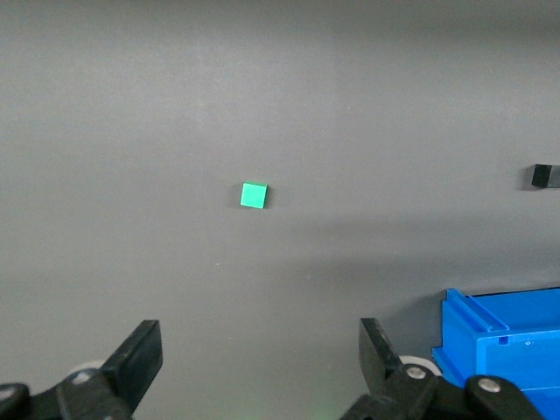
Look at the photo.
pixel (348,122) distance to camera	0.544 meters
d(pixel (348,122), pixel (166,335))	0.493 meters
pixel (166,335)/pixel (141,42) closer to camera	Pixel (141,42)
